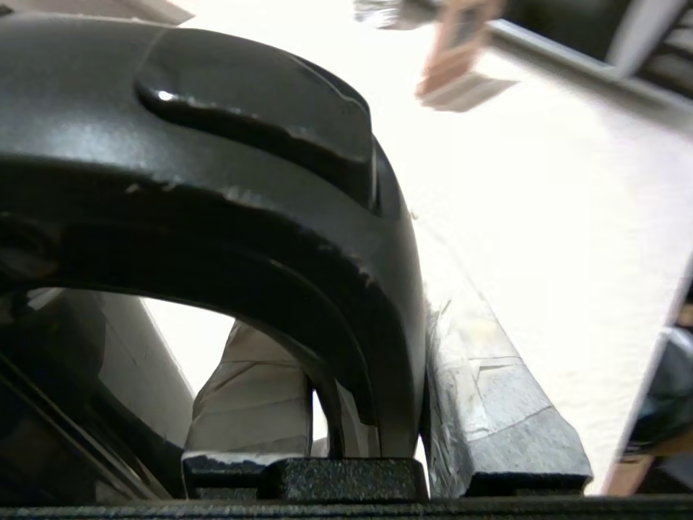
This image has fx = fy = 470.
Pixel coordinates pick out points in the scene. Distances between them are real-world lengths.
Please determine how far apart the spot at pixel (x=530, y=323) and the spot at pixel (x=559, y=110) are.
11.5 inches.
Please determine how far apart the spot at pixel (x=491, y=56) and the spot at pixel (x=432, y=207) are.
10.9 inches.
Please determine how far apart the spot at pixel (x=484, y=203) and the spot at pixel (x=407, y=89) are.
6.4 inches.
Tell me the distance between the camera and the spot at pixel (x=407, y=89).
20.1 inches.
